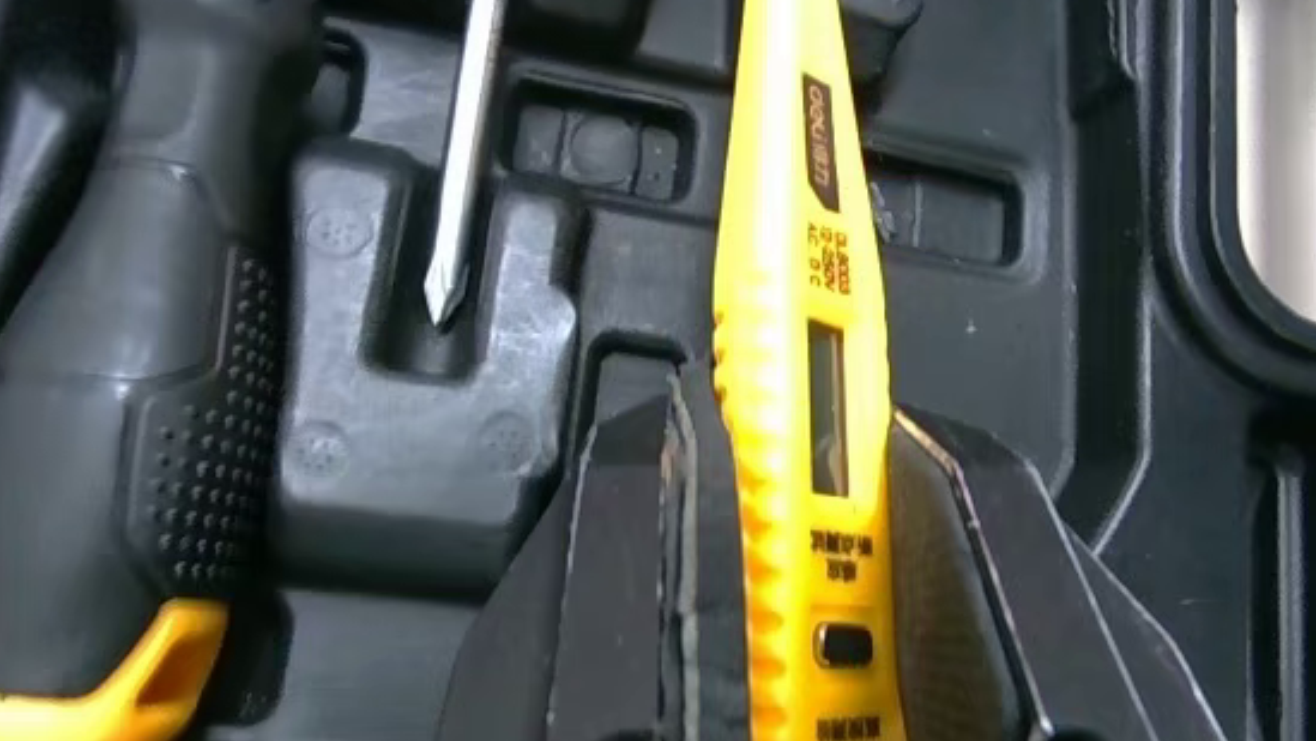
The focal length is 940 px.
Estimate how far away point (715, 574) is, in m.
0.067
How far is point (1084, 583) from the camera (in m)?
0.066
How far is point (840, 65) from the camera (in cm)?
10.9
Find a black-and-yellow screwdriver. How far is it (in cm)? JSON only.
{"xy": [123, 432], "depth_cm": 8.8}
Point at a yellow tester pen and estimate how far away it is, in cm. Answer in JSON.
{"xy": [799, 341], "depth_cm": 9.1}
